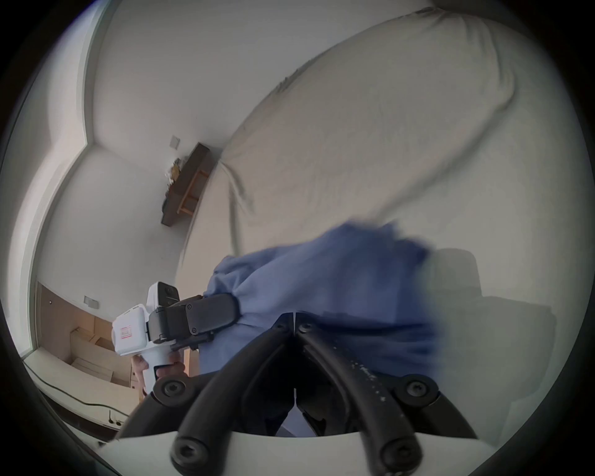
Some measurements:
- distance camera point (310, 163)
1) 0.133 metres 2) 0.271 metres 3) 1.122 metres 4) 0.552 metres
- 2)
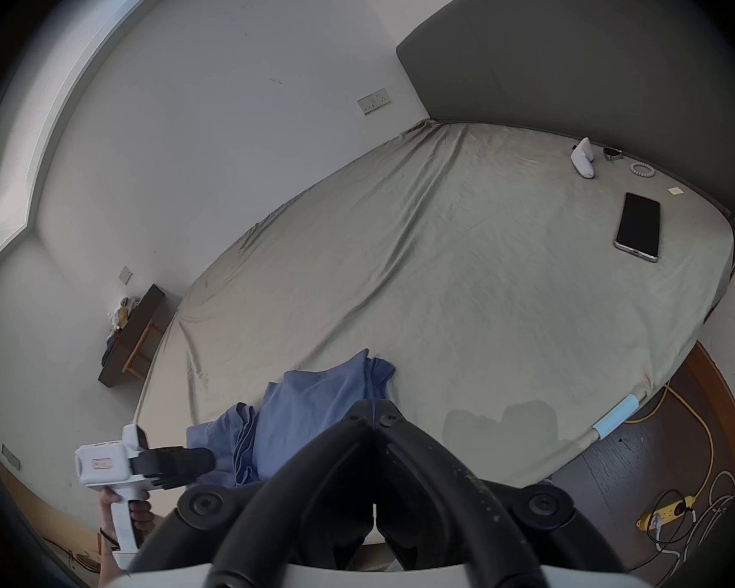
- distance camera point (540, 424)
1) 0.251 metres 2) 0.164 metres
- 2)
